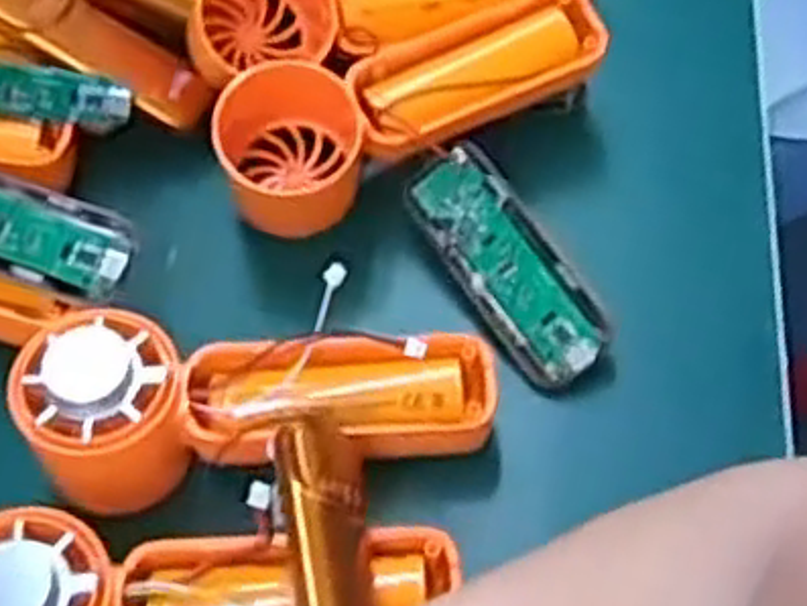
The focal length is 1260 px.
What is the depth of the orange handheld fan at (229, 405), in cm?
35.2
